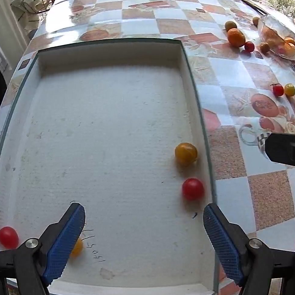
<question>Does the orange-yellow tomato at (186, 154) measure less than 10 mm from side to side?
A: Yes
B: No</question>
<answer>B</answer>
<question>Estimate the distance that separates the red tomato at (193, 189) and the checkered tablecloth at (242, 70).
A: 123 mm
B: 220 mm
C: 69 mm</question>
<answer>B</answer>
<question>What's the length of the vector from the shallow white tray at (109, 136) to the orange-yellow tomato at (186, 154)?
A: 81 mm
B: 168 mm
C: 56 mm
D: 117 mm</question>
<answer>A</answer>
